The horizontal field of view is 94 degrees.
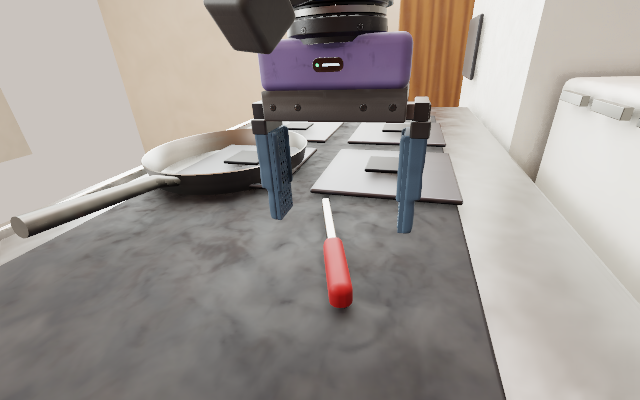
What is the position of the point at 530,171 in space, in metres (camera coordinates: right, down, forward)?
(0.440, -0.060, 0.622)

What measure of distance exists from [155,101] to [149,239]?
3.34m

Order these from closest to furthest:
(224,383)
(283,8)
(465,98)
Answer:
(283,8), (224,383), (465,98)

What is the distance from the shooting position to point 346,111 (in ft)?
0.62

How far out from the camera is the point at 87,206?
1.033ft

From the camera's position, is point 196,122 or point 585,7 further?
point 196,122

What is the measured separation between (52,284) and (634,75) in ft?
2.89

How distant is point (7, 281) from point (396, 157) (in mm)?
519

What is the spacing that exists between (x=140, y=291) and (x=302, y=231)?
0.560ft

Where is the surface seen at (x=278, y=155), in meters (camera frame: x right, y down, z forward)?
(-0.032, -0.034, 0.229)

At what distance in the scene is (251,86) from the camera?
108.38 inches

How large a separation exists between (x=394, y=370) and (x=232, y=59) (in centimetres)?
297.8

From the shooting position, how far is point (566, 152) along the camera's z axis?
489 mm

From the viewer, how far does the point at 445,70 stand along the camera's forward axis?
1.47m

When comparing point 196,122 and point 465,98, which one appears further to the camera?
point 196,122

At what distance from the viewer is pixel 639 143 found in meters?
0.34

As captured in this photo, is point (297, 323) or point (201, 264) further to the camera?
point (201, 264)

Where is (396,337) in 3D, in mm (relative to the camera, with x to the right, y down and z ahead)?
(56, 100, 216)

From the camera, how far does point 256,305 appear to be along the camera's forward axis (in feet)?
0.82

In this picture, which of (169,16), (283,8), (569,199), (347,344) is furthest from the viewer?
(169,16)

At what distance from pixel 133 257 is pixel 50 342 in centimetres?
10.5

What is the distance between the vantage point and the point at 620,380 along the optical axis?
0.621 ft

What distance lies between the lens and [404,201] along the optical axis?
0.701 feet
